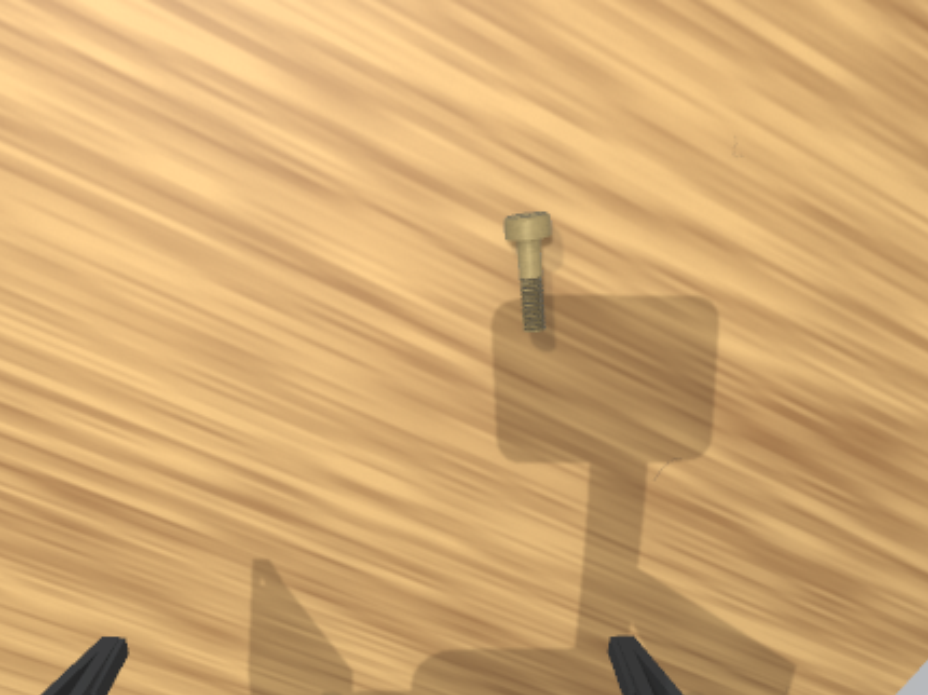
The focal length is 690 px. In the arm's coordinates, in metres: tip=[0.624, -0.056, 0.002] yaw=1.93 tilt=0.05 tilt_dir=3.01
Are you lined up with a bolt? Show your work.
Bolt: at (529, 264)
Where the gripper would land: (379, 488)
Gap right in the image ≈ 0.039 m
Gap up in the image ≈ 0.066 m
Image right, in the arm's axes = (cos(yaw), sin(yaw)) = (cos(1.93), sin(1.93)) = (-0.352, 0.936)
Image up, in the arm's axes = (-sin(yaw), cos(yaw)) = (-0.936, -0.352)
Move = gap right × image right + gap up × image up = 0.039 × (-0.352, 0.936) + 0.066 × (-0.936, -0.352) = (-0.076, 0.013) m
New position = tip + move = (0.624, -0.056) + (-0.076, 0.013) = (0.548, -0.043) m
Length of the move = √((-0.076)² + 0.013²) = 0.077 m
Lined up (within 0.02 m)? 0.077 ≥ 0.02, so no
